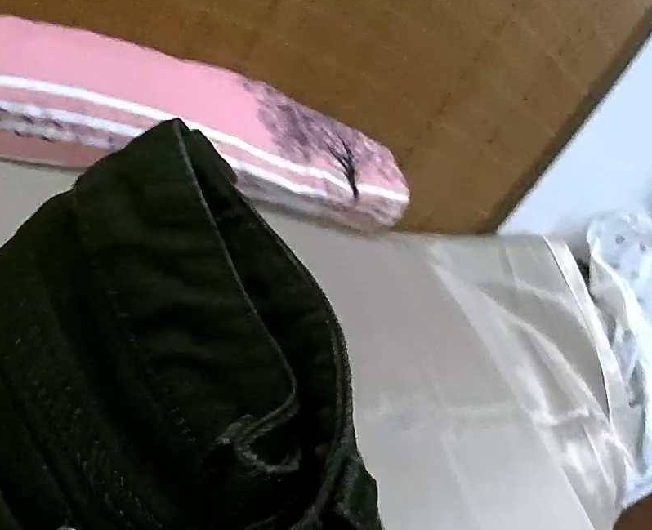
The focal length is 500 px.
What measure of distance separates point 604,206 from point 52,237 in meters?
1.19

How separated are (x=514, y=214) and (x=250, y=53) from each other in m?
0.62

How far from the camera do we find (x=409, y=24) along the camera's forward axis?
0.64 meters

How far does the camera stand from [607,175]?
0.99m

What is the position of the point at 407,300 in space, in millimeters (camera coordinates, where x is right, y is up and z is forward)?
(95, -39, 584)

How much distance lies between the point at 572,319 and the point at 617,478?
12.37 inches

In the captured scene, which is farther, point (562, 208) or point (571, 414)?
point (562, 208)

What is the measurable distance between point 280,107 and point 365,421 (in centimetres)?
36.8

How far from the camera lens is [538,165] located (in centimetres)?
90.6

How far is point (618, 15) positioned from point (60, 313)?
0.98m

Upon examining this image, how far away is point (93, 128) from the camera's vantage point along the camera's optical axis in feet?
1.32

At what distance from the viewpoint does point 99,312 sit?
100 mm

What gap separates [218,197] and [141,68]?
0.41 metres

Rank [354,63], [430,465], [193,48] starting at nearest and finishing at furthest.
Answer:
[430,465] < [193,48] < [354,63]

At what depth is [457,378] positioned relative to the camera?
0.51 m

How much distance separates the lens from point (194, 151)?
4.58 inches

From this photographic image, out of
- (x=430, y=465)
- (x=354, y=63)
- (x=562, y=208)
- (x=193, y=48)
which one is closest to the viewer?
(x=430, y=465)

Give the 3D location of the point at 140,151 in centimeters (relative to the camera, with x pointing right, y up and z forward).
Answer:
(-4.4, 2.9, 11.5)

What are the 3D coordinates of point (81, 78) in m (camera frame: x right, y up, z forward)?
(-0.209, 0.176, 0.392)

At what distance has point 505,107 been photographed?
2.575 feet

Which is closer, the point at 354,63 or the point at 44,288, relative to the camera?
the point at 44,288

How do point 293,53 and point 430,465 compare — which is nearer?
point 430,465

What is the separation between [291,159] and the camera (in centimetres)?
54.4
